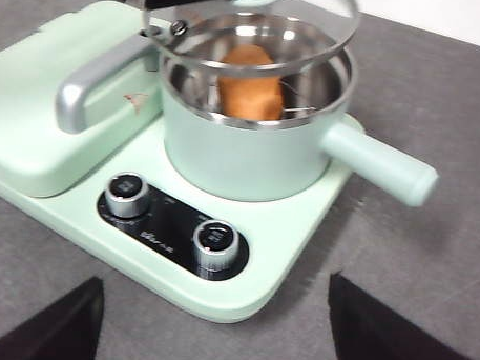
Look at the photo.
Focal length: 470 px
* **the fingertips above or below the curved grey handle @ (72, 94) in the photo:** below
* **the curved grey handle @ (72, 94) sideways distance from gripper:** left 11 centimetres
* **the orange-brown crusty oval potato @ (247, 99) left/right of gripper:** right
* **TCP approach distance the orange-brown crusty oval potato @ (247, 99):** 26 centimetres
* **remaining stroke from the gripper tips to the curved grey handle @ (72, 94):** 27 centimetres
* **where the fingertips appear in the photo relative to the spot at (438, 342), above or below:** above
